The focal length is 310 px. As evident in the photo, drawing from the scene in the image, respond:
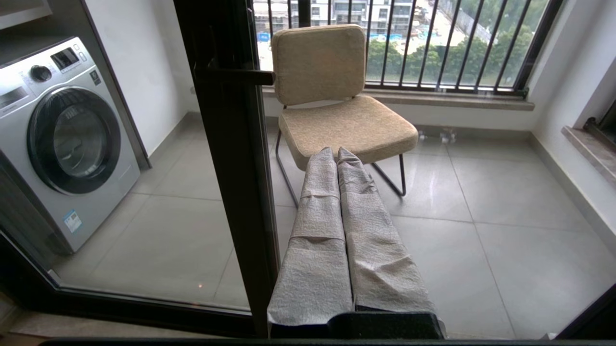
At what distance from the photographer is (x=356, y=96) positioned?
6.027 feet

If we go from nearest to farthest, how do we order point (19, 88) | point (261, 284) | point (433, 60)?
point (261, 284)
point (19, 88)
point (433, 60)

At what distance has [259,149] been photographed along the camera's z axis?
603 millimetres

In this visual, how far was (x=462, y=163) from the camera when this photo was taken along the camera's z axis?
1.918m

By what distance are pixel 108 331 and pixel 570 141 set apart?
236.0cm

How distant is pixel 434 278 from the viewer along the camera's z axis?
53.16 inches

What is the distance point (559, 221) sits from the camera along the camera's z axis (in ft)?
5.183

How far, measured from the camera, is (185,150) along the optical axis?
2039 mm

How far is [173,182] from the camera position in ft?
5.996

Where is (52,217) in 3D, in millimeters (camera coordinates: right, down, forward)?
(-1040, 148, 1286)

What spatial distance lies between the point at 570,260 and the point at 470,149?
83.2 centimetres

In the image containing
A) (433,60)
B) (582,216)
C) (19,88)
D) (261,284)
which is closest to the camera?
(261,284)

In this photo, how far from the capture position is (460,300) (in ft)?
4.190

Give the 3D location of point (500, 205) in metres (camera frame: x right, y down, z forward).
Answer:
(1.034, 0.130, 1.664)

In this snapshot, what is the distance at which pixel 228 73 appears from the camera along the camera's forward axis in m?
0.416

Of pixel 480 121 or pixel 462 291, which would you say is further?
pixel 480 121

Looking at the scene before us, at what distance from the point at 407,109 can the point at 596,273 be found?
1.286 m

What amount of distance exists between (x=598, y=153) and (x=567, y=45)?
2.247 ft

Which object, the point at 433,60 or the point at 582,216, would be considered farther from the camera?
the point at 433,60

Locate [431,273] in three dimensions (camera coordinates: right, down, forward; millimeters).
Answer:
(547, 403, 1371)

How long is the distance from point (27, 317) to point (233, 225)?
3.644ft

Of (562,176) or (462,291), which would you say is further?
(562,176)

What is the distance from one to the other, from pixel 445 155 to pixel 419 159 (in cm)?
17.2
